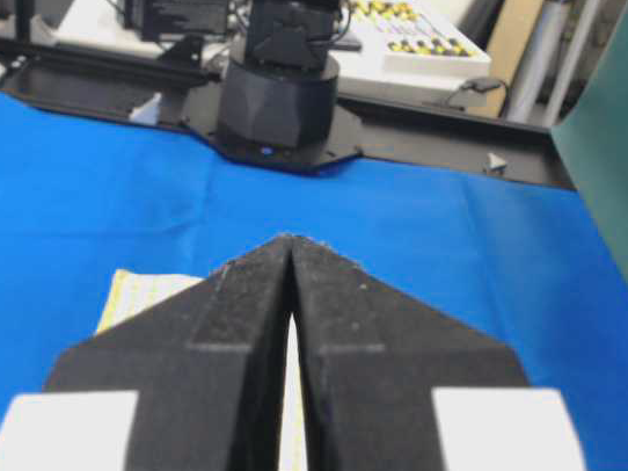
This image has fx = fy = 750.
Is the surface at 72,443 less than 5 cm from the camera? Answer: nope
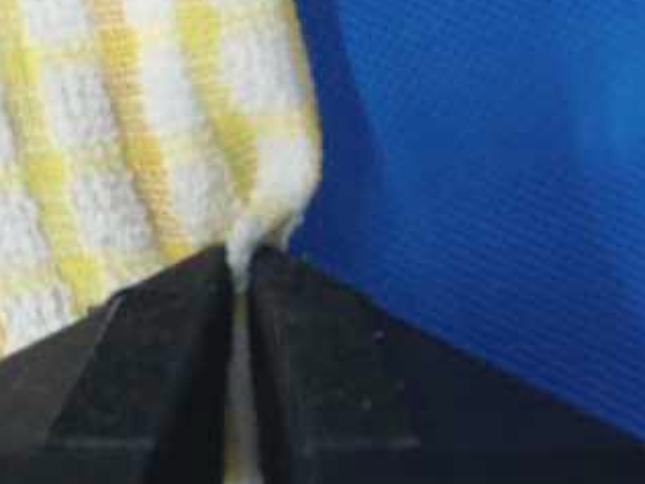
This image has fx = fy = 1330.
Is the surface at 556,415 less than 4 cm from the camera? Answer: nope
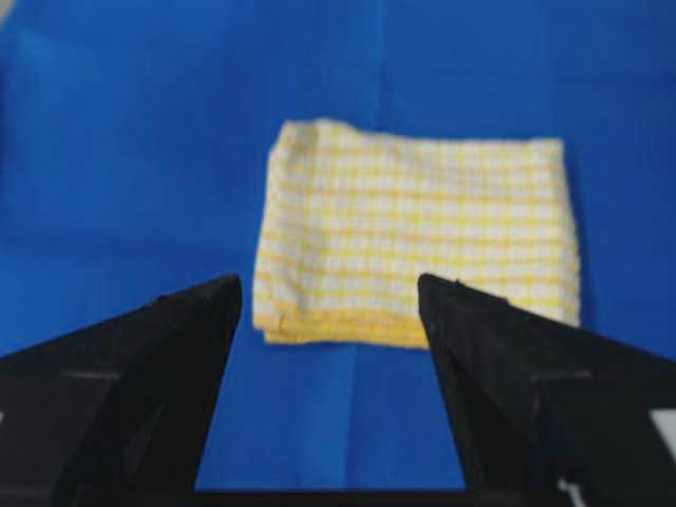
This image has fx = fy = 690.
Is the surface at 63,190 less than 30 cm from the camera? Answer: nope
